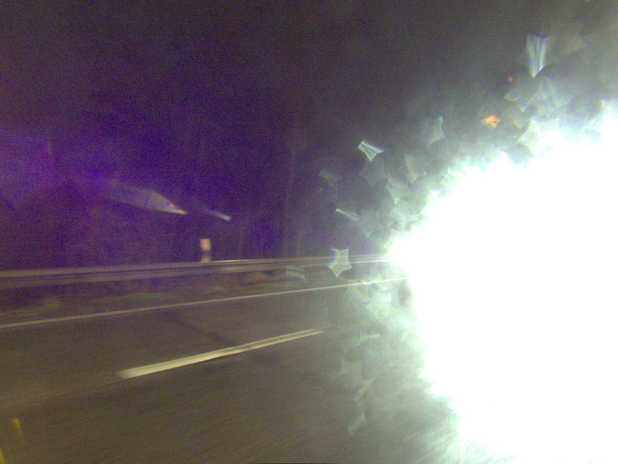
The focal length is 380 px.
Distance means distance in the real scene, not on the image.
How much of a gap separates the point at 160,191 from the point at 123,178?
1759mm

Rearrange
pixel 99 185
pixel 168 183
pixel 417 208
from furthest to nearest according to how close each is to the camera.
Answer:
1. pixel 417 208
2. pixel 168 183
3. pixel 99 185

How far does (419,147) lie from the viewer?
75.5 ft

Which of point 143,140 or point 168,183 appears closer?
point 143,140

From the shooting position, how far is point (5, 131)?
9.94 metres

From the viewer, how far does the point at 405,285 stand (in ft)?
36.6

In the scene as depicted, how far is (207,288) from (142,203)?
8841 mm

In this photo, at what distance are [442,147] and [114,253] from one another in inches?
788

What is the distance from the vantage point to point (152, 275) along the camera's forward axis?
26.2 ft

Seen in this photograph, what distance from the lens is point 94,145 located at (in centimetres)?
2014

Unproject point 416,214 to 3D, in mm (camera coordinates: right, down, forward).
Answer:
(6426, -1006, 23143)

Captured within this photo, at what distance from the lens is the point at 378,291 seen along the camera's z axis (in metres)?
9.97

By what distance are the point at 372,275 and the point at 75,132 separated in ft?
47.9

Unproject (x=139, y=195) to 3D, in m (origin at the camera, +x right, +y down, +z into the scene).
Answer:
(-7.28, -1.51, 16.24)

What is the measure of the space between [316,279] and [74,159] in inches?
547

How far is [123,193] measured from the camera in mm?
15994

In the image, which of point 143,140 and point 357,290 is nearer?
point 357,290

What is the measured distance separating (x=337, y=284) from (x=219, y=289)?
11.5 ft

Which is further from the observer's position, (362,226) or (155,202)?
(362,226)

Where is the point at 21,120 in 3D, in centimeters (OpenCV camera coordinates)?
(-838, -311, 1085)

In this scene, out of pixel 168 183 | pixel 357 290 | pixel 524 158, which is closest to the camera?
pixel 357 290

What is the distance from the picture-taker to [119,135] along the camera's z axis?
54.7 ft

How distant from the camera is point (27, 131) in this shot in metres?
10.2
